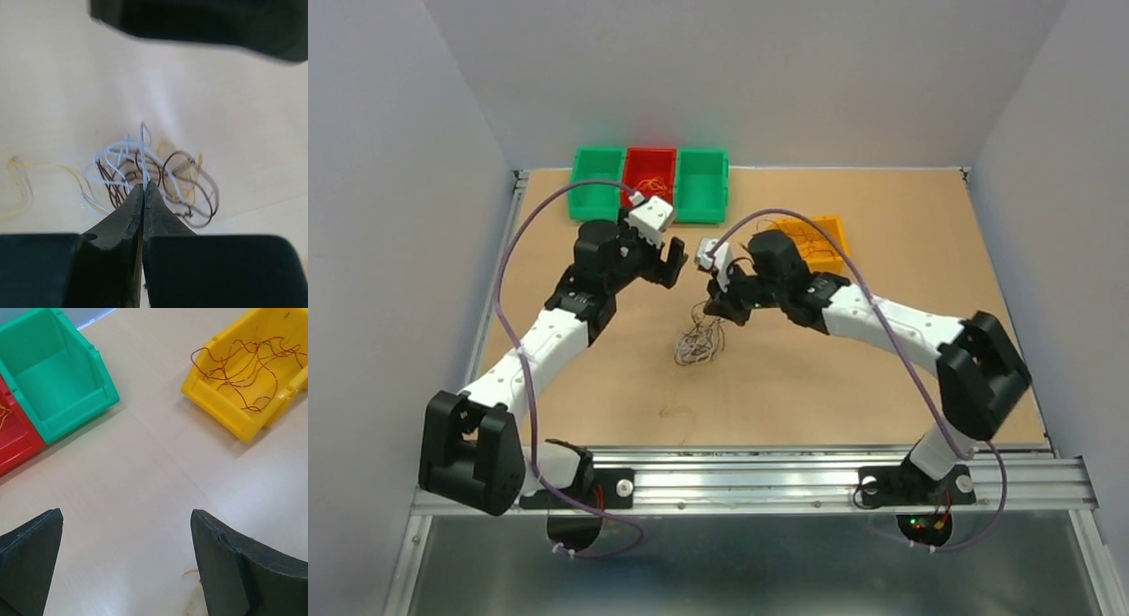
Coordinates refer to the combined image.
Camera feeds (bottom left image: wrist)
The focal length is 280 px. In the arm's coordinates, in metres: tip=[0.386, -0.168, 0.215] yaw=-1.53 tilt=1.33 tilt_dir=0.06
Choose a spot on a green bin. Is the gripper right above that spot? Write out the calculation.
Green bin: pixel (77, 386)
Where the gripper would land: (151, 569)
Offset right in the picture ~ -0.107 m
Offset up in the picture ~ 0.279 m
Picture right, in the arm's axes = (cos(yaw), sin(yaw)) = (cos(-1.53), sin(-1.53)) = (0.041, -0.999)
Picture up, in the arm's axes = (-sin(yaw), cos(yaw)) = (0.999, 0.041)
Move = offset right * picture right + offset up * picture up = -0.107 * (0.041, -0.999) + 0.279 * (0.999, 0.041) = (0.274, 0.118) m
New position = tip + move = (0.386, -0.168) + (0.274, 0.118) = (0.660, -0.050) m
Length of the move = sqrt(0.274**2 + 0.118**2) = 0.298 m
Lined up (within 0.02 m)? 0.298 >= 0.02, so no
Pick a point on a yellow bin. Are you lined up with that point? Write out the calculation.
Yellow bin: pixel (221, 415)
Where the gripper would land: (151, 569)
Offset right in the picture ~ 0.099 m
Offset up in the picture ~ 0.185 m
Picture right, in the arm's axes = (cos(yaw), sin(yaw)) = (cos(-1.53), sin(-1.53)) = (0.041, -0.999)
Picture up, in the arm's axes = (-sin(yaw), cos(yaw)) = (0.999, 0.041)
Move = offset right * picture right + offset up * picture up = 0.099 * (0.041, -0.999) + 0.185 * (0.999, 0.041) = (0.189, -0.091) m
New position = tip + move = (0.386, -0.168) + (0.189, -0.091) = (0.575, -0.259) m
Length of the move = sqrt(0.189**2 + (-0.091)**2) = 0.210 m
Lined up (within 0.02 m)? 0.210 >= 0.02, so no
